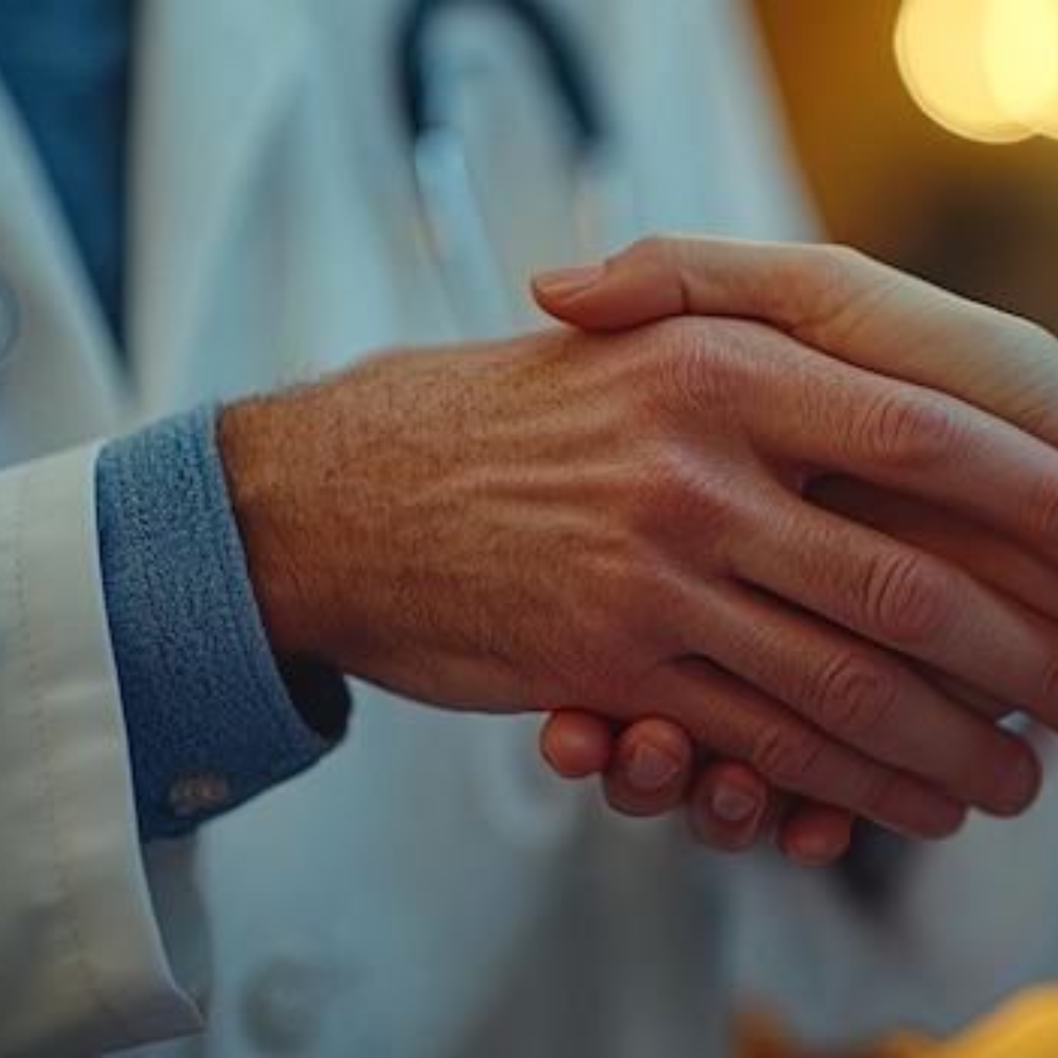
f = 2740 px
- measured depth of the blue shirt cuff (inches): 23.2
